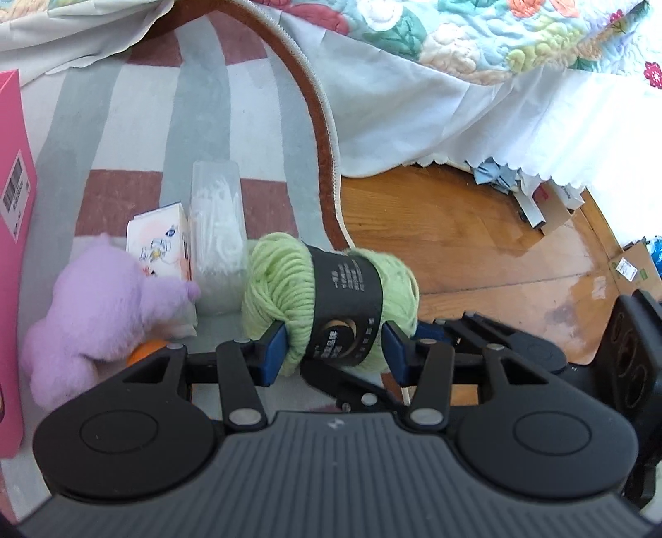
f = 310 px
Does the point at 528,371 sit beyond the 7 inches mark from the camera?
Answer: nope
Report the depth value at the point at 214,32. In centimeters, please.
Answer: About 23 centimeters.
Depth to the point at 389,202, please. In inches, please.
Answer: I'd estimate 15 inches.
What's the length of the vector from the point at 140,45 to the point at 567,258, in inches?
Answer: 41 inches or so.
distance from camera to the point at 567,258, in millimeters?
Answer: 703 millimeters or so.
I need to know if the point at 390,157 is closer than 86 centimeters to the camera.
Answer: yep
